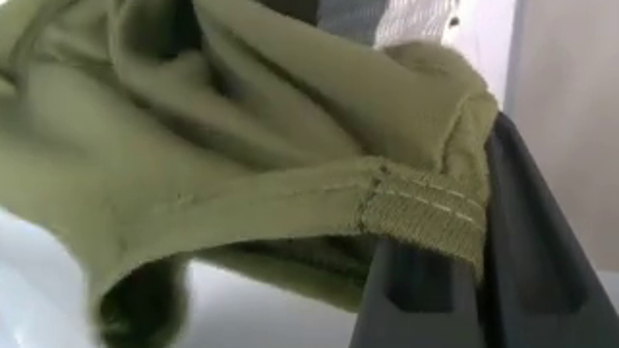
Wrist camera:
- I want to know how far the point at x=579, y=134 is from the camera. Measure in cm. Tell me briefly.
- Somewhere near 98.4 cm.
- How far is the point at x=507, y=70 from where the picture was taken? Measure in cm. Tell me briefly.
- Maybe 113.2 cm.
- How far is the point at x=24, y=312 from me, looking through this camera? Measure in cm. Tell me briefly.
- Approximately 77.2 cm.
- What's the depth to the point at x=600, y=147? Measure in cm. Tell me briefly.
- Close to 94.9 cm.
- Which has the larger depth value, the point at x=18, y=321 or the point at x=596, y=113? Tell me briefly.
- I think the point at x=596, y=113.
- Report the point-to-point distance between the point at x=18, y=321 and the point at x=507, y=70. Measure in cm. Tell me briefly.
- About 86.4 cm.
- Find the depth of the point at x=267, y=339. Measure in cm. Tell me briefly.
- Close to 91.0 cm.
